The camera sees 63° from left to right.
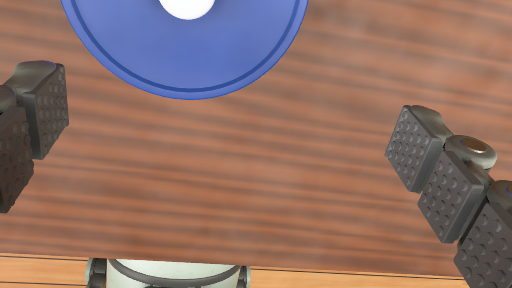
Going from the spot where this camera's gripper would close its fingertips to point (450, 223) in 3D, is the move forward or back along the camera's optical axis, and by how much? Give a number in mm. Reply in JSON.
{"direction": "back", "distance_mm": 29}

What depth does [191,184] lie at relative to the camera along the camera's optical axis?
1.194 ft

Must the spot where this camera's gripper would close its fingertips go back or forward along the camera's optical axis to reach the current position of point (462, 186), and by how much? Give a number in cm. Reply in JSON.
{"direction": "back", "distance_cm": 3.4}

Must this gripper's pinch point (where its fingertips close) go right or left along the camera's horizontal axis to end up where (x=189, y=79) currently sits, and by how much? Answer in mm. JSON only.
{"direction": "left", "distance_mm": 32}

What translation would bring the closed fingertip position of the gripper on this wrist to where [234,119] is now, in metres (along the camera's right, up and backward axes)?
(-0.011, 0.009, -0.190)

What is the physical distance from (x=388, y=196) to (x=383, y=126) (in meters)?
0.08

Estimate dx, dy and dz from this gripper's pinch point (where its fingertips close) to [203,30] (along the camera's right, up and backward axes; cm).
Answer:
(-2.2, 5.0, -7.7)

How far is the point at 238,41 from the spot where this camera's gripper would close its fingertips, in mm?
94

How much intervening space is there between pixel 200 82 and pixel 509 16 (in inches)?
9.88

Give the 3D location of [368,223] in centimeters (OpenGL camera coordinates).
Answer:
(11.0, -7.8, -41.0)

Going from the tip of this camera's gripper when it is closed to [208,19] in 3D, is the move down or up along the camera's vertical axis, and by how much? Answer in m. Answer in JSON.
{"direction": "up", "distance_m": 0.055}

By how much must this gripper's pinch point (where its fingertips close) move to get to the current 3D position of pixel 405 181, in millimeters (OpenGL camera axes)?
(57, -24, 4)

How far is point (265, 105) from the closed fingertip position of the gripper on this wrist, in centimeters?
18.9

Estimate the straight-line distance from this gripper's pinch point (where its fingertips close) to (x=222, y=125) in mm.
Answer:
192

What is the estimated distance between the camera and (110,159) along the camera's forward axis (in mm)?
343

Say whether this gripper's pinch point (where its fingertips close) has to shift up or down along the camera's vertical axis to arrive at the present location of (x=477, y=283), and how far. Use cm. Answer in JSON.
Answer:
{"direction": "down", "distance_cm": 4.6}

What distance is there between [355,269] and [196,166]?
20.8cm

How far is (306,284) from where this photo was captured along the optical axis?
1.77 metres

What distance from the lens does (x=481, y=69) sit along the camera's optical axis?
1.127 feet

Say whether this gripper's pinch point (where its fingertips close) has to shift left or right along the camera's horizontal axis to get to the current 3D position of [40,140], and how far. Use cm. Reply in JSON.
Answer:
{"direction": "left", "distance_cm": 5.7}
